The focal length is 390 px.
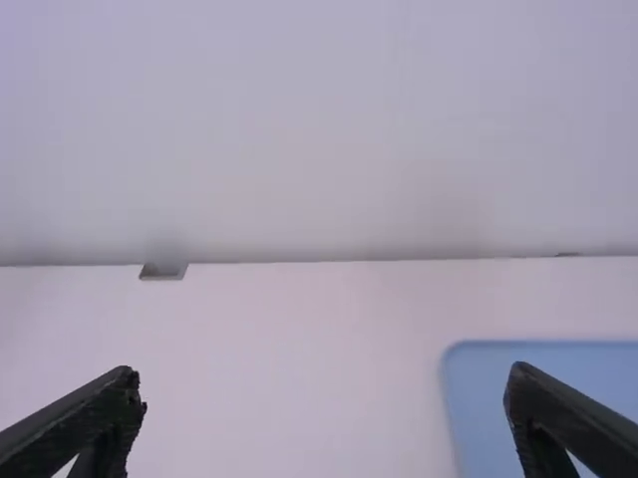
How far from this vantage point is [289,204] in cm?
51.7

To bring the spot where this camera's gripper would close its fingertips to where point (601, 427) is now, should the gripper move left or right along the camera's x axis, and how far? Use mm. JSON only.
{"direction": "right", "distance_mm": 45}

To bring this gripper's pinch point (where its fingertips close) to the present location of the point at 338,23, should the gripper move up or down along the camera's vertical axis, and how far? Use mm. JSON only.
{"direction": "up", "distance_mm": 246}

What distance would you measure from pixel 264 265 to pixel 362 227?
5.79 inches

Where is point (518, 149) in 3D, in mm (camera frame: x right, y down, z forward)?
(232, -110, 454)

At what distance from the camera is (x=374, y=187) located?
1.625ft

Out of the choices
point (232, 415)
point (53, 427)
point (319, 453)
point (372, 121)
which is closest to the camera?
point (53, 427)

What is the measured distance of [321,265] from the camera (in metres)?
0.55

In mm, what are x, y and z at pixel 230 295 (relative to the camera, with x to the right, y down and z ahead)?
(-118, 68, 515)

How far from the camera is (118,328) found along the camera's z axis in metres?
0.48

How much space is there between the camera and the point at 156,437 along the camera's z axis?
381 millimetres

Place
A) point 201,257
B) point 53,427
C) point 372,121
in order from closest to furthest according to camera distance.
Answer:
point 53,427 < point 372,121 < point 201,257

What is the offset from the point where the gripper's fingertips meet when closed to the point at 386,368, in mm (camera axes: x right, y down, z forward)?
(71, 102, 332)

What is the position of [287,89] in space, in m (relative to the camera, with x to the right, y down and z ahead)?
(-0.035, -0.165, 0.416)

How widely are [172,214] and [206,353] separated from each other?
0.20 meters

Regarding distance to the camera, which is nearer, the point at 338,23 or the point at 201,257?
the point at 338,23

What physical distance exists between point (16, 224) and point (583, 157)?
2.484 feet

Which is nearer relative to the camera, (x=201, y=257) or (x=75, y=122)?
(x=75, y=122)

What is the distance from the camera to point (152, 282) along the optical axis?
538 millimetres

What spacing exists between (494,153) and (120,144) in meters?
0.45

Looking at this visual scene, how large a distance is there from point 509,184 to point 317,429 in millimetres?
365

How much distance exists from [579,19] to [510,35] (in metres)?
0.06

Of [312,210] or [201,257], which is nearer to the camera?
[312,210]

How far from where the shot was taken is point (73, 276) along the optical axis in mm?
552

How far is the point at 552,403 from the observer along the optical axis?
7.5cm

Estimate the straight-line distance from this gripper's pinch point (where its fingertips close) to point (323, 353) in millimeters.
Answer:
362

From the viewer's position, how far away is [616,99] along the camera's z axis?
0.41 m
